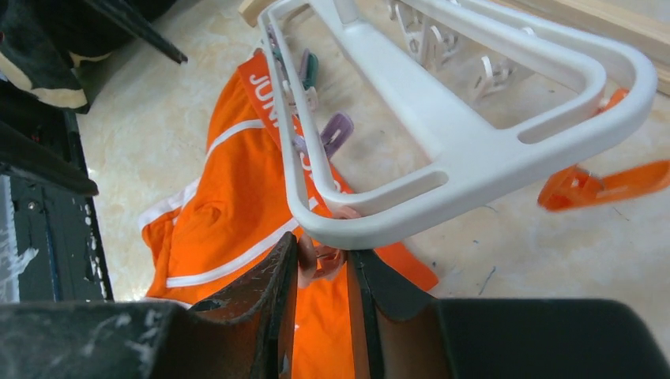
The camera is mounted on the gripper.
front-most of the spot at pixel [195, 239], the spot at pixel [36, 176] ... The spot at pixel [36, 176]
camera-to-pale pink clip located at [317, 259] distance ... 13.6 cm
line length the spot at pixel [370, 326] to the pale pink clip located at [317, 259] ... 6.2 cm
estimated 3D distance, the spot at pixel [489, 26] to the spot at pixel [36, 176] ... 21.3 cm
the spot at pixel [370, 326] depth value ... 7.6 cm
